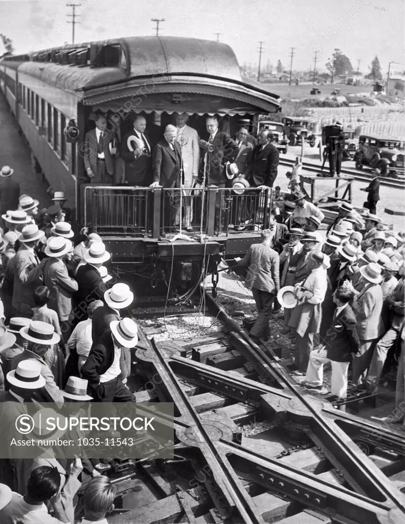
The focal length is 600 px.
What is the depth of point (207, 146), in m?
9.73
